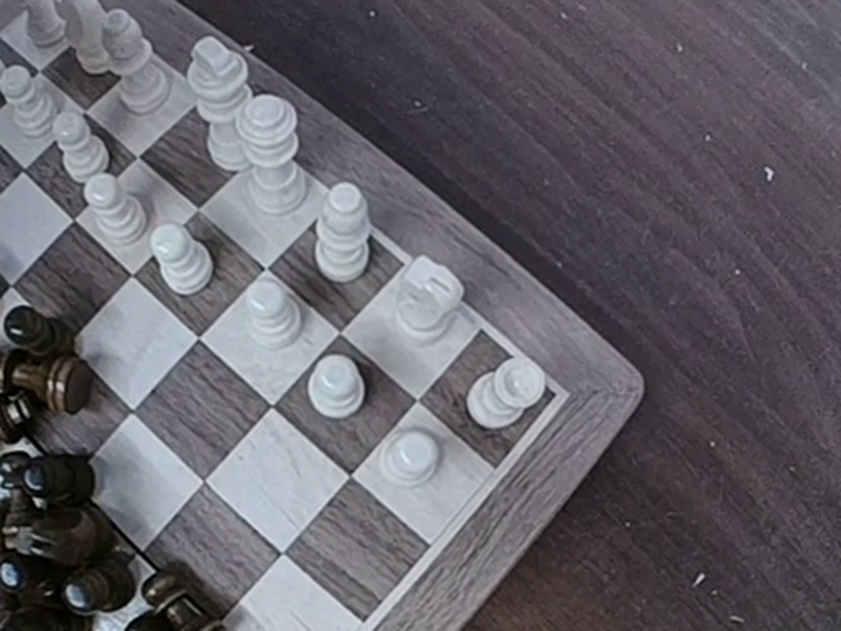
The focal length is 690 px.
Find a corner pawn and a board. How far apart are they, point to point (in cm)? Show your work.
Corner pawn: at (276, 318), depth ≈ 19.0 cm
Board: at (343, 575), depth ≈ 19.0 cm
Offset in the image plane ≈ 7.5 cm
Depth offset = 19.0 − 19.0 = 0.0 cm
Total distance = √(offset in the image plane² + depth offset²) = √(7.5² + 0.0²) = 7.5 cm
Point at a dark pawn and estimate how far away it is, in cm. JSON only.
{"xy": [39, 334], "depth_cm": 17.4}
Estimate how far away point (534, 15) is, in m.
0.259
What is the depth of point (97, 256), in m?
0.203
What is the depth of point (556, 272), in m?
0.238
